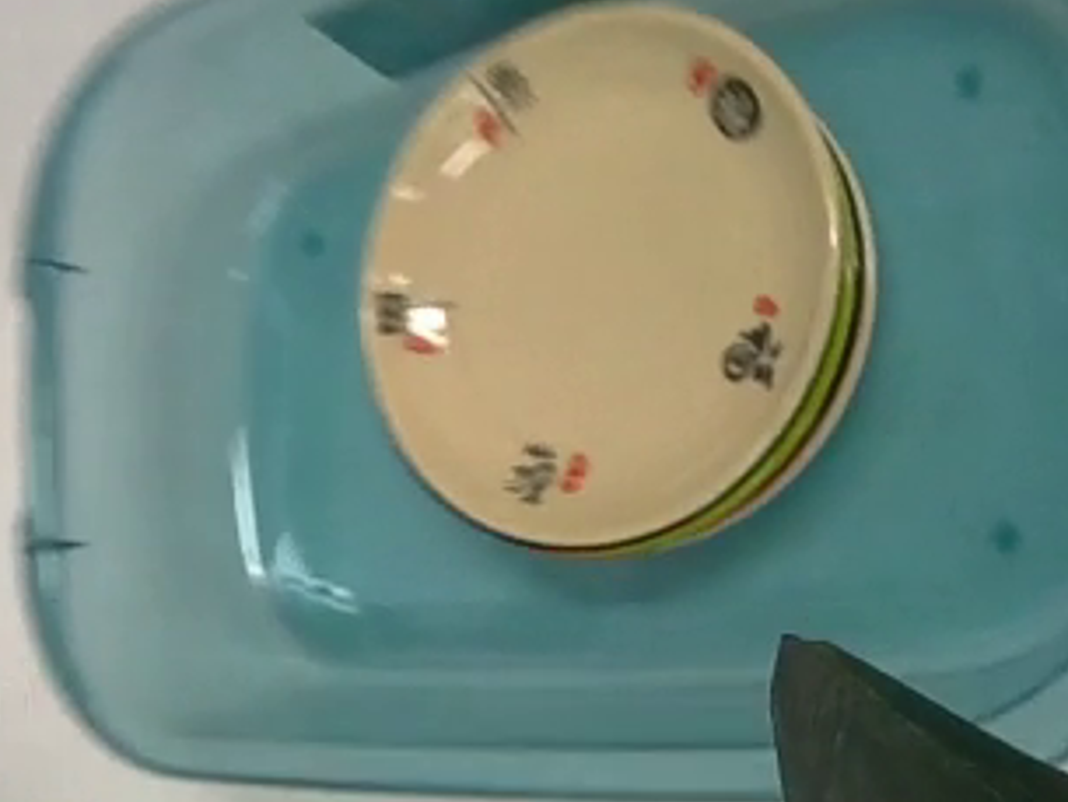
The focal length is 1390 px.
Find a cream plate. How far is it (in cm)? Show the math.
Position in the image: (614, 229)
Endpoints: (533, 541), (674, 9)
Span in pixels = sqrt((674 - 533)**2 + (541 - 9)**2) = 550 px
Physical span ~ 15.2 cm
Distance = focal length * physical span / span in pixels = 1390 * 15.2 / 550 = 38.4 cm
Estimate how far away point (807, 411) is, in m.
0.36
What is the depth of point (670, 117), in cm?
38.3
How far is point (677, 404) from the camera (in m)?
0.38
